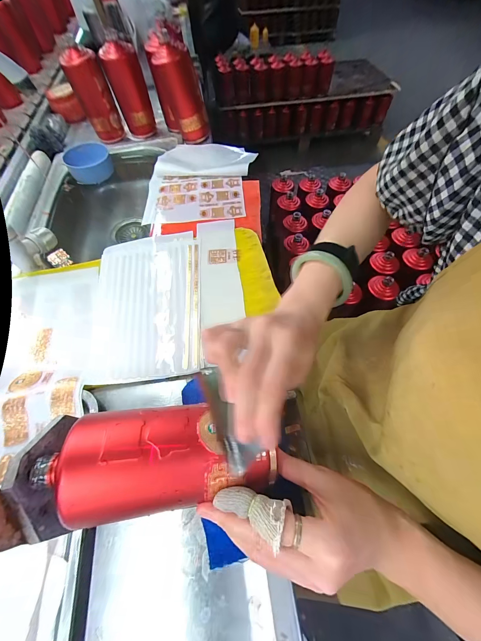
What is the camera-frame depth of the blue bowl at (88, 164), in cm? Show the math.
Edges: (64, 163), (112, 163)
Physical span across the view ≈ 12.4 cm
Span in the image = 112 - 64 = 48 px
Focal length ≈ 250 px
Depth = focal length * physical span / span in the image = 250 * 12.4 / 48 = 64.6 cm
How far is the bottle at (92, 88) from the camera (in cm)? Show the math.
Edges: (70, 46), (119, 142)
Physical span across the view ≈ 26.6 cm
Span in the image = sqrt((119 - 70)^2 + (142 - 46)^2) = 108 px
Depth = focal length * physical span / span in the image = 250 * 26.6 / 108 = 61.6 cm
